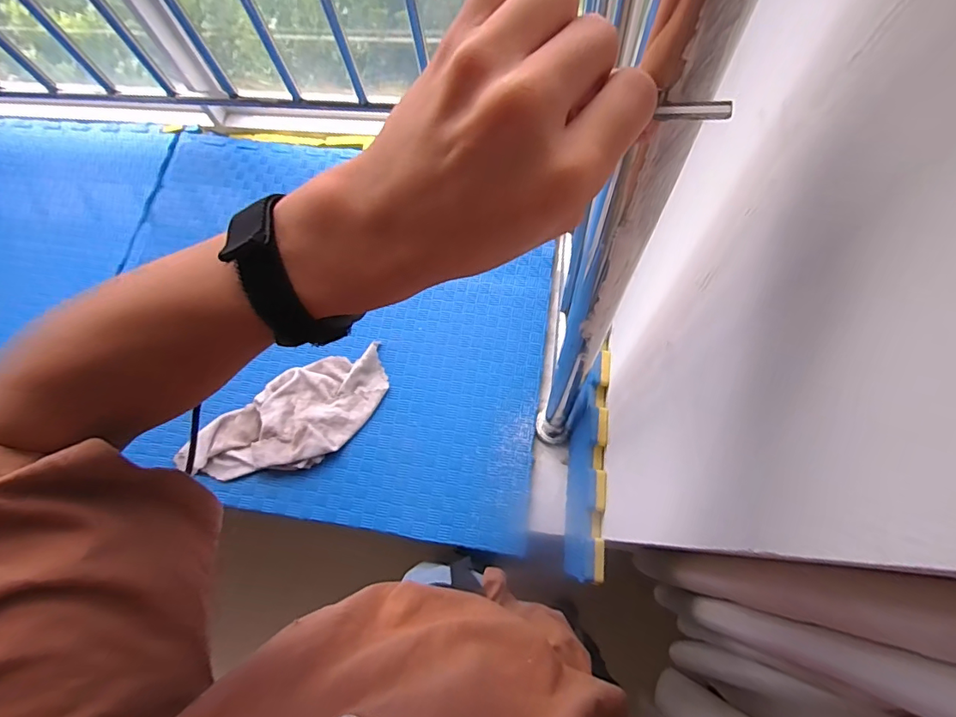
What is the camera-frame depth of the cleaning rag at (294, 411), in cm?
82.3
